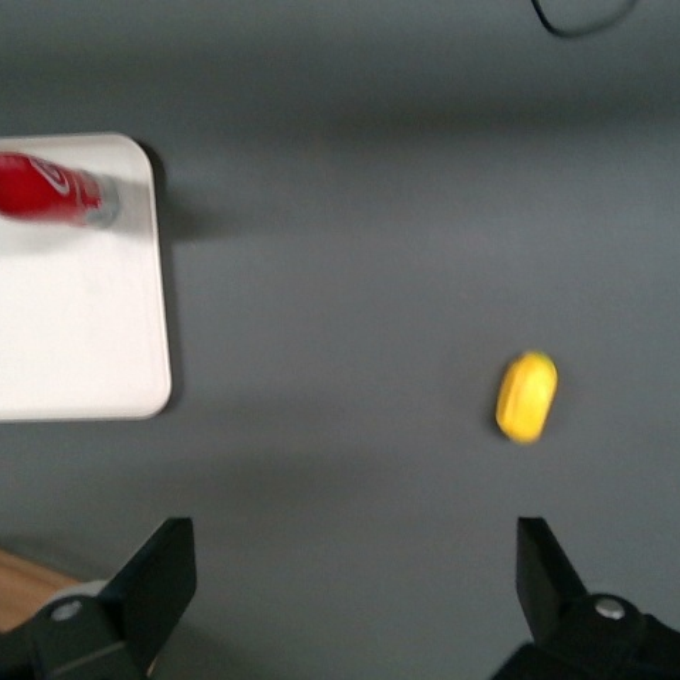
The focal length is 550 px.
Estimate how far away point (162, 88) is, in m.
0.504
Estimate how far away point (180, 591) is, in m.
0.133
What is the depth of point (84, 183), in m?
0.456
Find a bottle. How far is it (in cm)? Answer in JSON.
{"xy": [24, 190], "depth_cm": 39.1}
